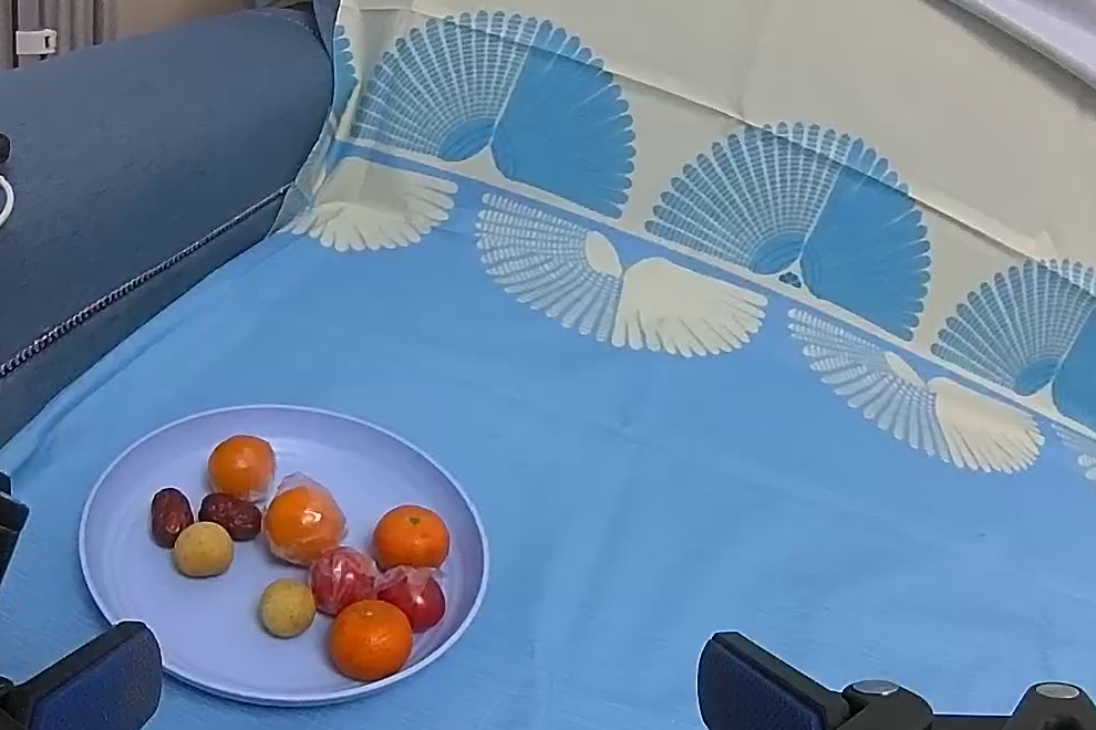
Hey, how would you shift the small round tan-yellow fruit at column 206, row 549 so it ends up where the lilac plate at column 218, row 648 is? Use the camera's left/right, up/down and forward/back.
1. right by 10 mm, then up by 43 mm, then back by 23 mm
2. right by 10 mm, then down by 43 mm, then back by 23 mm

2

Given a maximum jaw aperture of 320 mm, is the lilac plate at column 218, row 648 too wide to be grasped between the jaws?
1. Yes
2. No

2

